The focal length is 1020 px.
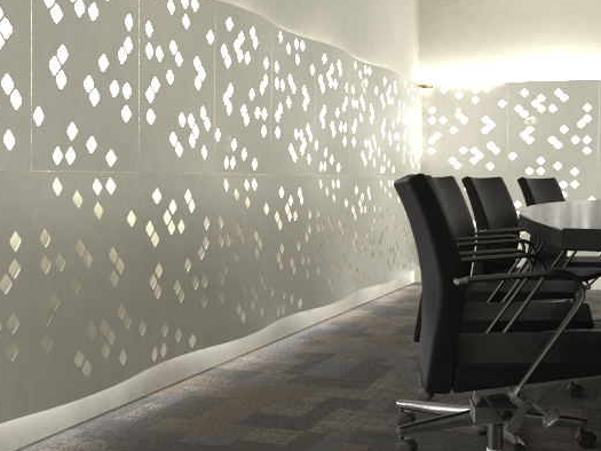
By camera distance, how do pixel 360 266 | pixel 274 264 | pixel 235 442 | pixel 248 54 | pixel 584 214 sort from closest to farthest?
pixel 584 214, pixel 235 442, pixel 248 54, pixel 274 264, pixel 360 266

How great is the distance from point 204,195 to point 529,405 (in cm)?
182

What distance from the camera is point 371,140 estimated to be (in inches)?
231

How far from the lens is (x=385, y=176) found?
20.7ft

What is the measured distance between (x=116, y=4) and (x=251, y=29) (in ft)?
3.54

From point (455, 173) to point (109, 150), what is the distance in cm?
432

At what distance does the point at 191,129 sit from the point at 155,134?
273 mm

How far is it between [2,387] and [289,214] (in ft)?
7.65

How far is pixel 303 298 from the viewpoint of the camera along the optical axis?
485 cm

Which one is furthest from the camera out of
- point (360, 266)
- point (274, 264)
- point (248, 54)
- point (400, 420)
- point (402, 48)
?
point (402, 48)

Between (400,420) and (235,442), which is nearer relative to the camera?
(235,442)

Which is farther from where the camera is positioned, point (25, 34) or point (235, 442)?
point (235, 442)

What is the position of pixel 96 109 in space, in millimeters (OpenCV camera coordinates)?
(-607, -346, 3002)

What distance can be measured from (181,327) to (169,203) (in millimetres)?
474

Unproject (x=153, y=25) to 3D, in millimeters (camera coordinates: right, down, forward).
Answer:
(-484, -660, 3325)

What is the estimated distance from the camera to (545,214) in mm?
2596

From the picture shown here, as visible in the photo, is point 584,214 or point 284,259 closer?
point 584,214

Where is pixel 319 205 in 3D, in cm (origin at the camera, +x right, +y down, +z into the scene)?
(10, -10, 504)

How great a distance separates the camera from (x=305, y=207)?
4.78m

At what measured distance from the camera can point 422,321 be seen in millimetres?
2244

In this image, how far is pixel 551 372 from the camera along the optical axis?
6.73ft

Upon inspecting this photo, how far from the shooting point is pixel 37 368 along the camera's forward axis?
2.73 meters

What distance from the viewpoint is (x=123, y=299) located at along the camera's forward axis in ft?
10.4
